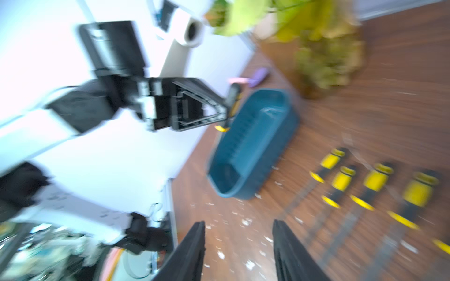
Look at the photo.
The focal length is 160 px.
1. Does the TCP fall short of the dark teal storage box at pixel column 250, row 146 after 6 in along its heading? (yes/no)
Yes
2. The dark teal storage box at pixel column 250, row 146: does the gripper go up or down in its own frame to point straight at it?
Go down.
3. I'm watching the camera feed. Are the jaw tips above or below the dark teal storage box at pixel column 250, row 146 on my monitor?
The jaw tips appear below the dark teal storage box at pixel column 250, row 146 in the picture.
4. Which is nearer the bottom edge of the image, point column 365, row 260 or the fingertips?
Point column 365, row 260 is nearer the bottom of the image than the fingertips.
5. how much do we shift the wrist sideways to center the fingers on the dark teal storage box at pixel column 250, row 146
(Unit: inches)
2.1 in right or so.
